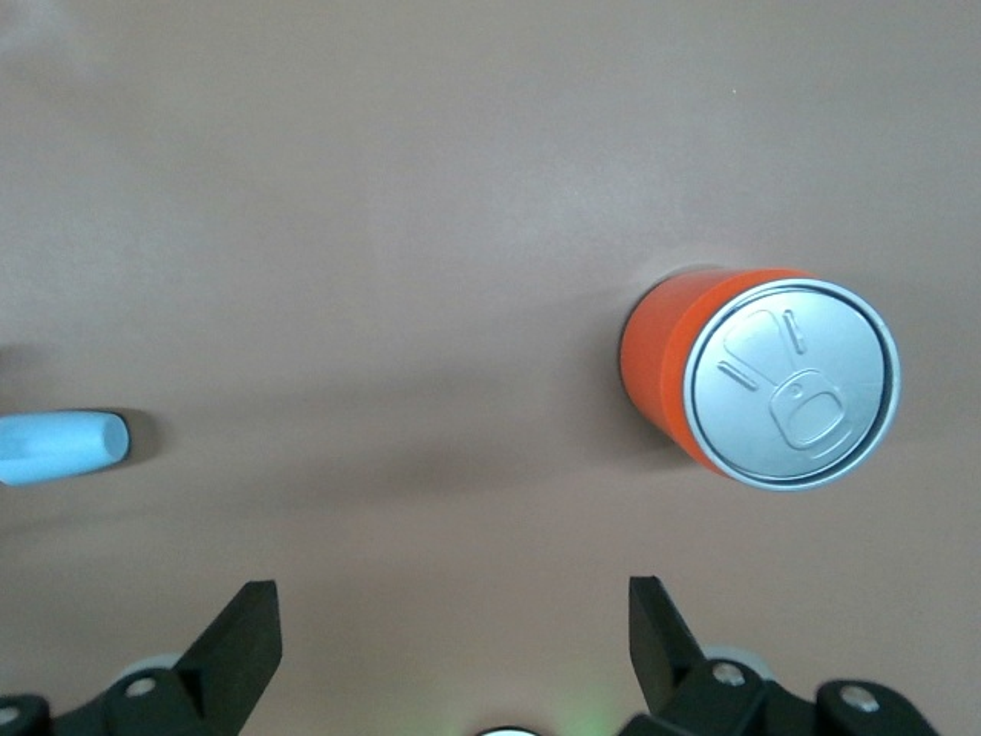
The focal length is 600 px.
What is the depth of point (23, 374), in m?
0.671
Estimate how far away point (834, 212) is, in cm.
62.2
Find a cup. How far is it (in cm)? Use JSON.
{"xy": [59, 446], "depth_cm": 61.1}
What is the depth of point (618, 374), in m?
0.654
